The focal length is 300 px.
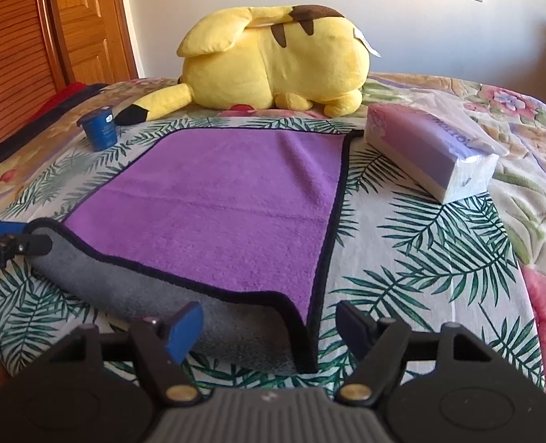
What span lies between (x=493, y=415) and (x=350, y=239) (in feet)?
0.656

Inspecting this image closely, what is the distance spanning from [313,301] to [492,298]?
0.469 feet

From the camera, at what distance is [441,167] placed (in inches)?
9.79

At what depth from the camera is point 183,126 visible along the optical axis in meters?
0.467

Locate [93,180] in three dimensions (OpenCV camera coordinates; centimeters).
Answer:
(-24.8, -5.9, 35.4)

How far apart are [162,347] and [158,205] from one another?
23.5 centimetres

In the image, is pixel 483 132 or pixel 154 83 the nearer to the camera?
pixel 483 132

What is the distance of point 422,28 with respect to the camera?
1.067 metres

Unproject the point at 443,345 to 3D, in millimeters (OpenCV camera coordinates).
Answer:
(49, 35, 69)

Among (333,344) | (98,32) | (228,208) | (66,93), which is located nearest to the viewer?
(333,344)

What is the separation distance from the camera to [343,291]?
196mm

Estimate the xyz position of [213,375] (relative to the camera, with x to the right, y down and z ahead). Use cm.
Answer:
(-3.5, 9.0, 15.3)

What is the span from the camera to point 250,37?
1.599ft

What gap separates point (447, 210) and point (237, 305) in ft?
0.718

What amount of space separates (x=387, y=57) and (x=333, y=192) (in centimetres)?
134.2

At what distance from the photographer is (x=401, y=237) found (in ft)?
0.764

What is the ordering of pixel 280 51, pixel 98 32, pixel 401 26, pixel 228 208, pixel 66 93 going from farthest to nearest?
pixel 98 32, pixel 401 26, pixel 66 93, pixel 280 51, pixel 228 208

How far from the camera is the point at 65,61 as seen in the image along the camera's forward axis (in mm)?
659

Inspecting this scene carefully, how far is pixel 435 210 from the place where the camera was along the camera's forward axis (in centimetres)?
25.7

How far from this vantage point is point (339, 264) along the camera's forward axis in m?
0.215

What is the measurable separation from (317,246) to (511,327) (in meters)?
0.169

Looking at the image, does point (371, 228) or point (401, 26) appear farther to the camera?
point (401, 26)
